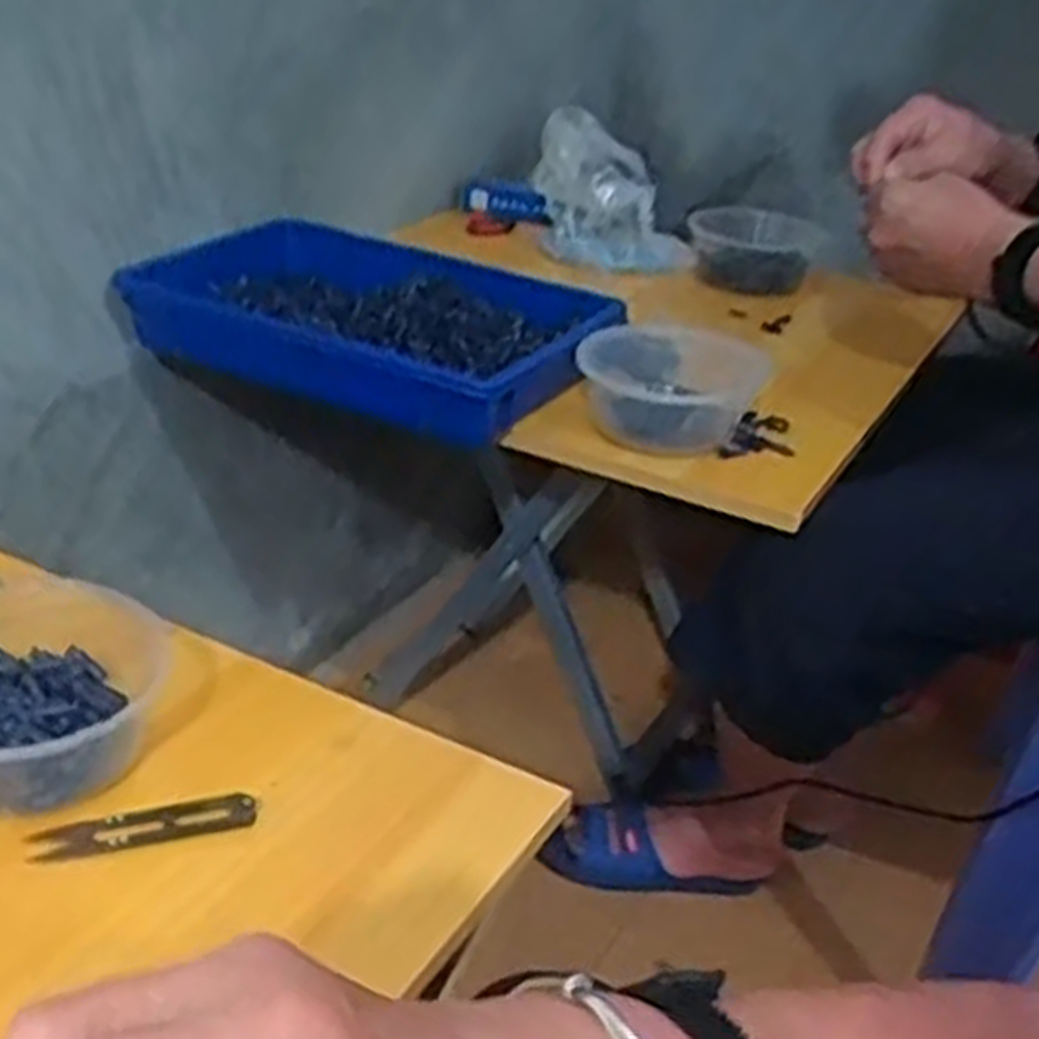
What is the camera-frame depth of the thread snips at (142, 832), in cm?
56.1
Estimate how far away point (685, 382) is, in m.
0.887
